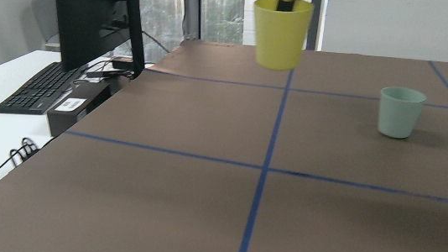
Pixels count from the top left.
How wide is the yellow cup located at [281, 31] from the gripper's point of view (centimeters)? About 6.7 centimetres.
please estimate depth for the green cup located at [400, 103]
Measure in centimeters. About 72.3 centimetres.
